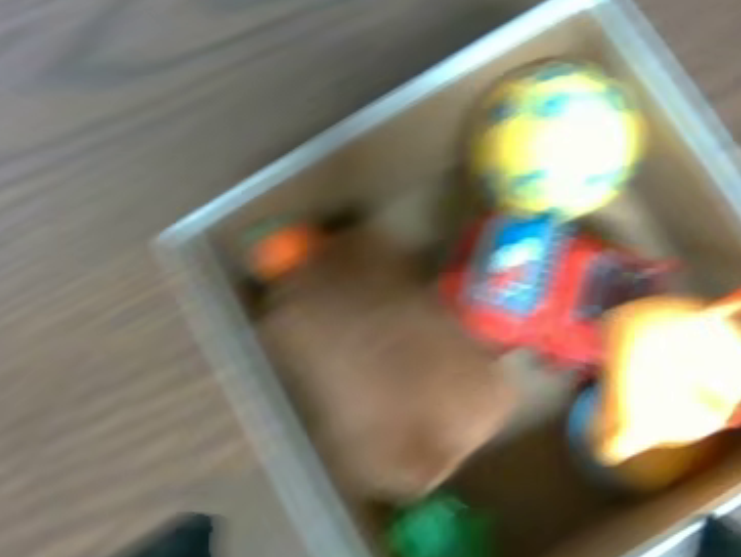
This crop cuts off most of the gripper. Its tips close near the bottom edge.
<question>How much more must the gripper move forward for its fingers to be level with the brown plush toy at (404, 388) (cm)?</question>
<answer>13.3 centimetres.</answer>
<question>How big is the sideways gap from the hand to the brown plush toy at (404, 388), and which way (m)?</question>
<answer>Left: 0.014 metres.</answer>
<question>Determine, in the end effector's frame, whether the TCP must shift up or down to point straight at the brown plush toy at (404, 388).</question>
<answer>Down.</answer>
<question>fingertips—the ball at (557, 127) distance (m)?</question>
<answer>0.198 metres.</answer>
